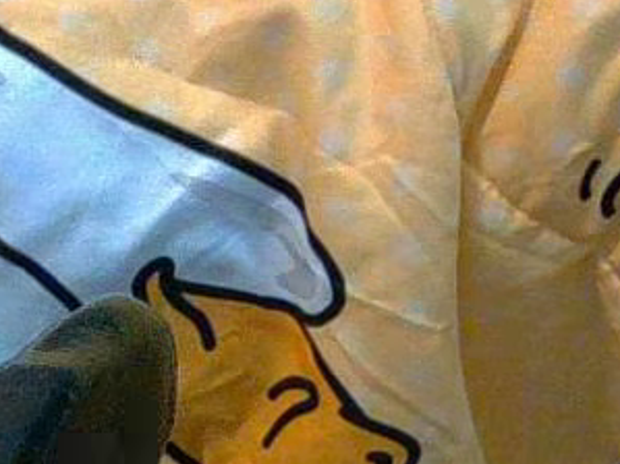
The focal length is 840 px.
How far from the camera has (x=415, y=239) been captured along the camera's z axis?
324mm

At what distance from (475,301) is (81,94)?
177 mm

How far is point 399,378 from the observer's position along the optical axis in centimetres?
34.4

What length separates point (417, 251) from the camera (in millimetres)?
326

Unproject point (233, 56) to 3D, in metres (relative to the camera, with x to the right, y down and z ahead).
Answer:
(-0.029, -0.067, 0.334)

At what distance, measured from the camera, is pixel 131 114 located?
1.094ft

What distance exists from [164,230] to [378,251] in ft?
0.280

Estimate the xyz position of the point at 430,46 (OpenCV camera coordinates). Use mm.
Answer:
(45, -69, 318)

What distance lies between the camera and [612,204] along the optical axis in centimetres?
33.2

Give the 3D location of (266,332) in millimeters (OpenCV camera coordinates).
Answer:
(-18, 42, 353)

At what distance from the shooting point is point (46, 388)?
0.077m

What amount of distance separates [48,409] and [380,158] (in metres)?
0.254

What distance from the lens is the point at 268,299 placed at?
0.346 metres

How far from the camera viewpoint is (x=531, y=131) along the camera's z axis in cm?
32.6

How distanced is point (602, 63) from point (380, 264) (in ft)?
0.370

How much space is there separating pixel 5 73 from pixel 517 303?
8.86 inches

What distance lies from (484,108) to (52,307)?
0.620ft

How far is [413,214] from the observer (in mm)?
322
